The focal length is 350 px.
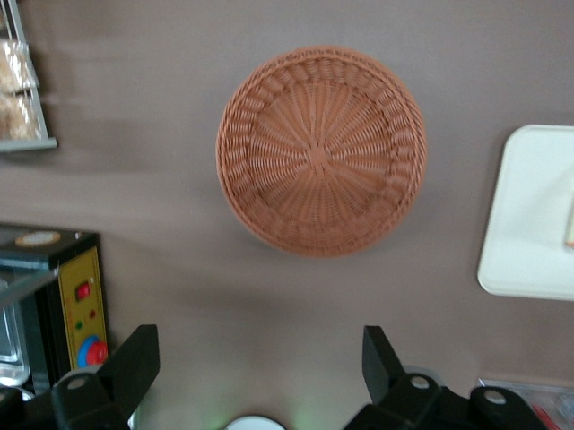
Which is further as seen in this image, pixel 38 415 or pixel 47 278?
pixel 47 278

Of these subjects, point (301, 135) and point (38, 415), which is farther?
point (301, 135)

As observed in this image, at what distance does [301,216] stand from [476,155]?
27.7 cm

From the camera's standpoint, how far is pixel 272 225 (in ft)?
1.79

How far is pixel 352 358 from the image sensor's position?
0.64 metres

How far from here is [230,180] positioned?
515 millimetres

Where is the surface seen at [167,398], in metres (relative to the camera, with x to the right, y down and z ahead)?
(-0.250, 0.366, 0.707)

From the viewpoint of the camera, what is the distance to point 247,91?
1.562 feet

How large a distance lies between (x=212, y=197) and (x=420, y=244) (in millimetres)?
348

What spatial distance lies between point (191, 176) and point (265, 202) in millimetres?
130

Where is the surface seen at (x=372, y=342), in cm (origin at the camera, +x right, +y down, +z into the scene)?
(3.1, 4.6, 12.8)

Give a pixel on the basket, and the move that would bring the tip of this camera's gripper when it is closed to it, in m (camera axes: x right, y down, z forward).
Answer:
(320, 152), offset (0.059, -0.153, 0.361)

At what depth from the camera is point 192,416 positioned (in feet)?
2.34

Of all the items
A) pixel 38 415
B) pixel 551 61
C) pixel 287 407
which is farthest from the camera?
pixel 287 407

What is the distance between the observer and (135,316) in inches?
25.86

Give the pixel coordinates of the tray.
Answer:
[528, 215]

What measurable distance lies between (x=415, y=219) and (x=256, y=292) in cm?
29.8

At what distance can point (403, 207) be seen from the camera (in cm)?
49.3

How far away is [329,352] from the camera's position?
0.64 metres
